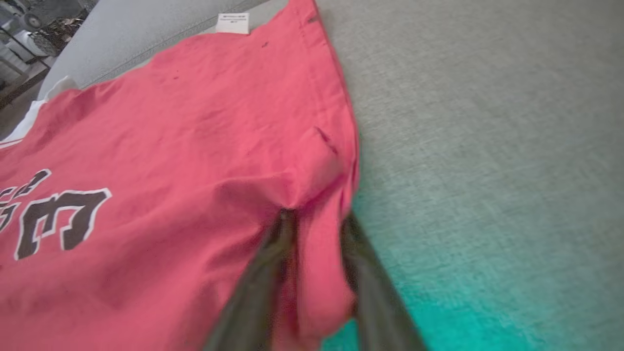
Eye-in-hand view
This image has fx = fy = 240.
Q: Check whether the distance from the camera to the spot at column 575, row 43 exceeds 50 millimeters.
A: Yep
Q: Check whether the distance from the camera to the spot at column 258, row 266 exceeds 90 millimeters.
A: Nope
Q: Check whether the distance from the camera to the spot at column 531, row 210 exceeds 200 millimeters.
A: Nope
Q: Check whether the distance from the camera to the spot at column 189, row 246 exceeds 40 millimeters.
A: Yep
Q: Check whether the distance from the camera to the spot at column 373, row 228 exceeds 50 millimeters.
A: Yep
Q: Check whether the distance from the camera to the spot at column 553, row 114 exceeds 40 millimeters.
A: Yep
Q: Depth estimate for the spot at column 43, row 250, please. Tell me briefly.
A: Close to 127 millimeters.
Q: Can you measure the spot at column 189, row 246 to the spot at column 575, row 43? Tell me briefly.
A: Roughly 208 millimeters in a straight line.
